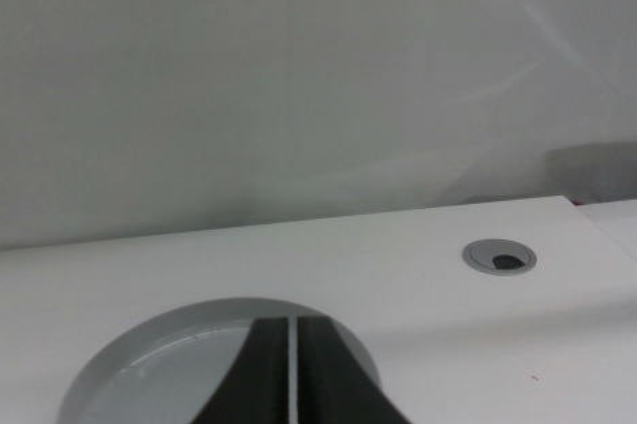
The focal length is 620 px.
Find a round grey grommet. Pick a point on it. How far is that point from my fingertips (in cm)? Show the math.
Where the fingertips would meet: pixel (306, 361), depth ≈ 11.9 cm
Round grey grommet: pixel (500, 257), depth ≈ 51.7 cm
Ahead = object depth - fingertip depth = 51.7 - 11.9 = 39.8 cm
Right of the fingertips ≈ 18.4 cm
Down from the fingertips ≈ 1.9 cm
Total distance = √(ahead² + right² + down²) = √(39.8² + 18.4² + 1.9²) = 43.9 cm
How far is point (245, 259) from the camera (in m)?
0.54
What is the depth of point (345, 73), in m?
0.59
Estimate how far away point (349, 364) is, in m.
0.10
